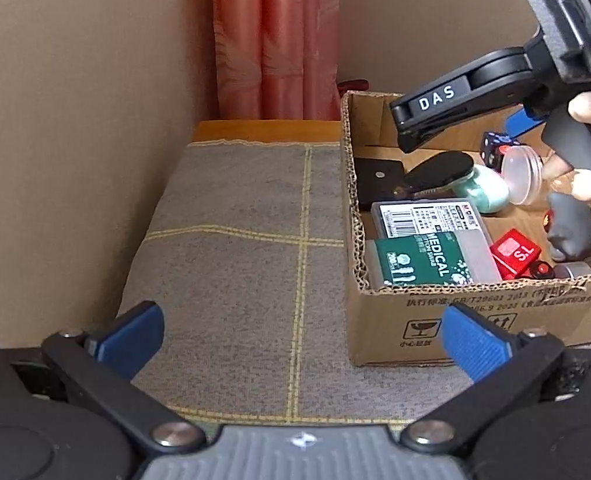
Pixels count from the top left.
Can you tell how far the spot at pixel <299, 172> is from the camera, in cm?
Around 41.7 cm.
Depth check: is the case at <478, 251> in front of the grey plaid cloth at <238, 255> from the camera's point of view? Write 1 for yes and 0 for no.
1
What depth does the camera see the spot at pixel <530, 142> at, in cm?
It's roughly 41.9 cm from the lens.
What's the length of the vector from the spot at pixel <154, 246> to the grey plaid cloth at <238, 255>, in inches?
I'd say 2.9 in.
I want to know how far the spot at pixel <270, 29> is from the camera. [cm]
The spot at pixel <270, 29> sits about 53.4 cm away.
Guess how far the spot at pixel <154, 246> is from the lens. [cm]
Depth: 34.6 cm.
